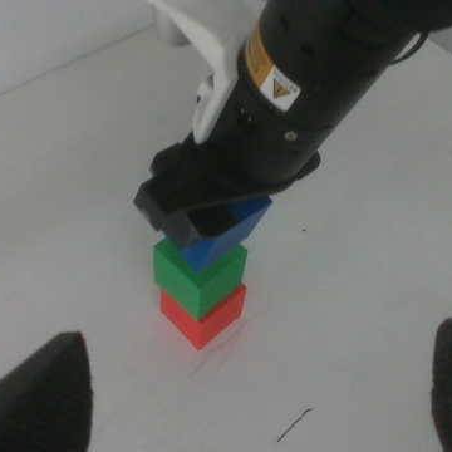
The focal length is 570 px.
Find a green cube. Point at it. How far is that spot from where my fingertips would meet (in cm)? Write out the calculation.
Where the fingertips would meet: at (271, 365), depth ≈ 11.9 cm
Green cube: at (199, 289), depth ≈ 40.3 cm
Forward = object depth - fingertip depth = 40.3 - 11.9 = 28.4 cm
Right of the fingertips ≈ -4.2 cm
Down from the fingertips ≈ 1.4 cm
Total distance = √(forward² + right² + down²) = √(28.4² + (-4.2)² + 1.4²) = 28.7 cm
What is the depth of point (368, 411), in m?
0.471
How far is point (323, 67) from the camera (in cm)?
23.7
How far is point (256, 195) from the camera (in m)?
0.316
